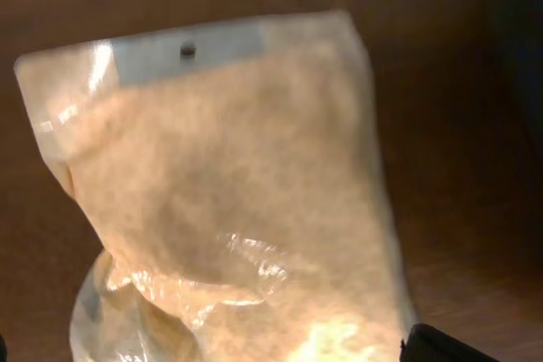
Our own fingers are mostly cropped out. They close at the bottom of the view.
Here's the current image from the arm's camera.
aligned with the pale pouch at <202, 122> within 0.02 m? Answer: No.
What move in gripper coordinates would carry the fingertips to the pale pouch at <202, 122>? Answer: 0.006 m left; 0.036 m up; 0.091 m forward.
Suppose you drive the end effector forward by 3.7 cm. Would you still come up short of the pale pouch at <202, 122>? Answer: Yes.
